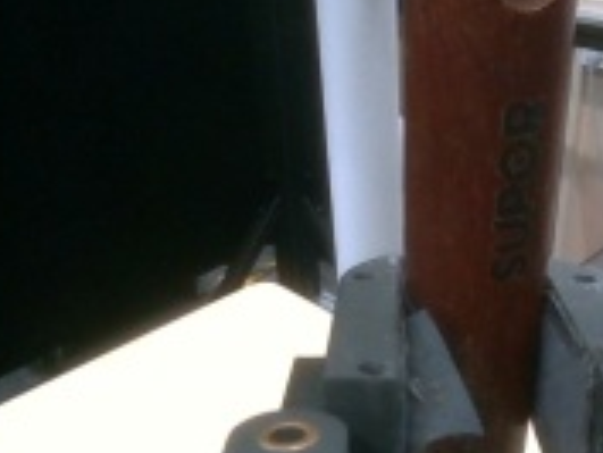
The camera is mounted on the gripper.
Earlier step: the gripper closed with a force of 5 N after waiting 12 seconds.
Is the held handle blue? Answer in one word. Brown.
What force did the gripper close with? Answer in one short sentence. The gripper closed with a force of 5 N.
What distance is there between the surface at (161, 63) and the brown wooden handle at pixel (488, 114)? Round it. approx. 1.4 m
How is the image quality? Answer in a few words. Blurry, with overexposed bright areas.
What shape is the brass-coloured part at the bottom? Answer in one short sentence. It is a round ring.
